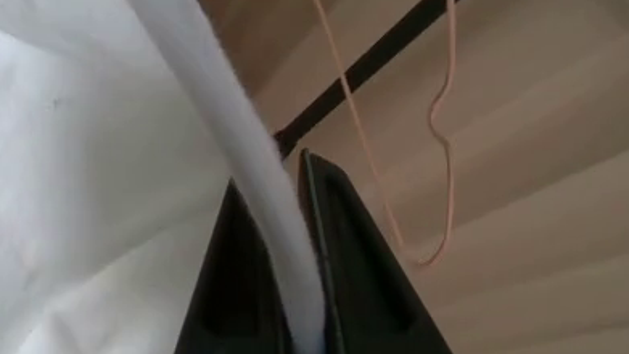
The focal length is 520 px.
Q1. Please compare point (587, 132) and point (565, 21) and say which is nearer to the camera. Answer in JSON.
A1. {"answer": "point (565, 21)"}

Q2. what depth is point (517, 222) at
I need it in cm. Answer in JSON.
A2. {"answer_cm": 84.6}

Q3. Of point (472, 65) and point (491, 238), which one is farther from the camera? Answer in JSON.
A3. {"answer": "point (491, 238)"}

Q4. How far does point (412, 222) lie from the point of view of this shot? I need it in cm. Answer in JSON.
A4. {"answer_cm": 92.8}

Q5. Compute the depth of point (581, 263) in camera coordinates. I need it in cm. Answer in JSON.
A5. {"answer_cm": 87.2}

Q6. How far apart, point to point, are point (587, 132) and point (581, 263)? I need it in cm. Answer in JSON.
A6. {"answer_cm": 28.2}

